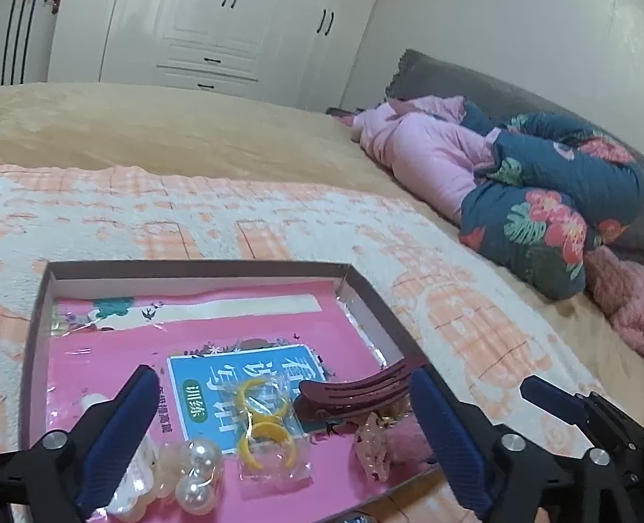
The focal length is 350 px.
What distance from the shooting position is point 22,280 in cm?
22.3

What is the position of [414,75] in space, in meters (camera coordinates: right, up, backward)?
(0.603, 1.161, -1.903)

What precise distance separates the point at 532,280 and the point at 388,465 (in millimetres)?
648

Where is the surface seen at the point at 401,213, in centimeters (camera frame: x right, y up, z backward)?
(17.0, 10.2, -72.5)

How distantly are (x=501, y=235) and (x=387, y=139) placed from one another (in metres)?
0.498

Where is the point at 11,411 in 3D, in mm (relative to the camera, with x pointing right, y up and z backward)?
(-196, -95, -138)

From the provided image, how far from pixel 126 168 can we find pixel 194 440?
436 millimetres

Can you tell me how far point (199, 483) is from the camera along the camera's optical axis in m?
0.143

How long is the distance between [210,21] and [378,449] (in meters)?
2.651

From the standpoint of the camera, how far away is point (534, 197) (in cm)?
66.2

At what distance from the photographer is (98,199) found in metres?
0.368

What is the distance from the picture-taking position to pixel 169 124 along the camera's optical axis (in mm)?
780

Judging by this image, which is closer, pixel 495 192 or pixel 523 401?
pixel 523 401

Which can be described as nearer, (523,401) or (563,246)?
(523,401)

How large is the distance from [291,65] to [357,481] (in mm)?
2829

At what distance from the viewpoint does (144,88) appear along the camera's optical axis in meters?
1.199

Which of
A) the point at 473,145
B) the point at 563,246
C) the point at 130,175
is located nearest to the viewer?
the point at 130,175

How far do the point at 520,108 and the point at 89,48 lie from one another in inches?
103.00

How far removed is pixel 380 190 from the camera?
849 millimetres

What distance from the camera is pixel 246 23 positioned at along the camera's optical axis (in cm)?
207.4

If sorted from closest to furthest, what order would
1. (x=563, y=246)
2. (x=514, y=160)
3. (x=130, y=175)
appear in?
(x=130, y=175) < (x=563, y=246) < (x=514, y=160)

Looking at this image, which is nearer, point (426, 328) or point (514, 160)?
point (426, 328)

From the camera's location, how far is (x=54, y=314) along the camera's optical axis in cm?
21.5
